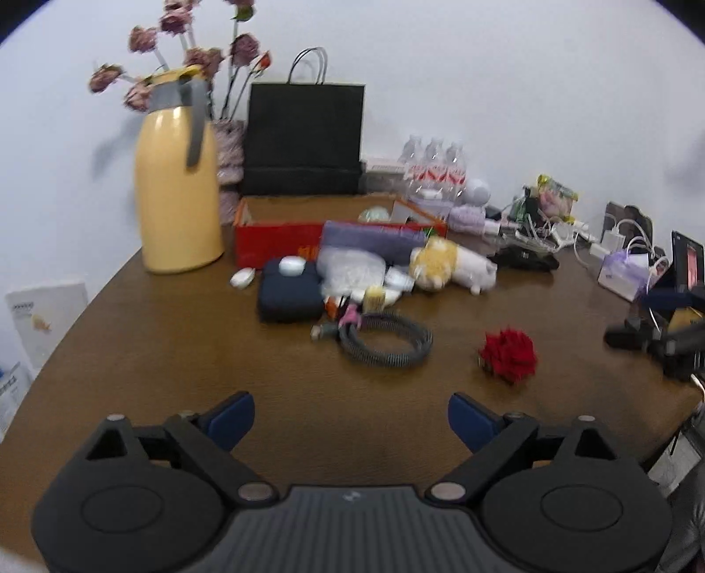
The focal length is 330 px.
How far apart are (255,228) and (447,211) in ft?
1.648

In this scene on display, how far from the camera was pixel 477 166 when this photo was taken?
0.825 meters

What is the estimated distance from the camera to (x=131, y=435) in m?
0.074

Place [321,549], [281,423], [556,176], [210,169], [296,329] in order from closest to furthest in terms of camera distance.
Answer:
[321,549]
[281,423]
[296,329]
[210,169]
[556,176]

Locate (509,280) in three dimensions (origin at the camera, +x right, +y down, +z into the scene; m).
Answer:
(0.259, -0.063, 0.499)

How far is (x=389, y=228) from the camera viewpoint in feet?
1.494

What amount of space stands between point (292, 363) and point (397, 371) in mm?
94

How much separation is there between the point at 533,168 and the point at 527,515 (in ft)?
3.598

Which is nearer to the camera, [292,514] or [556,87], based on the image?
[292,514]

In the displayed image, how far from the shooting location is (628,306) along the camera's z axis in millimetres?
471

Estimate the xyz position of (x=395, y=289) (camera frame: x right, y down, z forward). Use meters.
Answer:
(0.052, -0.036, 0.401)

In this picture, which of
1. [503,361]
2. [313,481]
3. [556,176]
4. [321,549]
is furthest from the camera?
[556,176]

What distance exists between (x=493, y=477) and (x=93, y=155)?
3.283ft

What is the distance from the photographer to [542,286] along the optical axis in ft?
1.632

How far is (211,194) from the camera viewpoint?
43.8 centimetres

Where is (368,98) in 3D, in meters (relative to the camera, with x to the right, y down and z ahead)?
(0.038, -0.550, 0.682)

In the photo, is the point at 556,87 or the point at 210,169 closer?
the point at 210,169

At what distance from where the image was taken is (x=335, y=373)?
0.281 meters

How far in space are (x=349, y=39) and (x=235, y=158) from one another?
0.421 metres

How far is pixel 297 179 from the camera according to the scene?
0.661 meters

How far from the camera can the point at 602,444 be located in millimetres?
69

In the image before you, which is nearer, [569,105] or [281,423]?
[281,423]

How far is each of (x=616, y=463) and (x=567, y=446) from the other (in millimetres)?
16
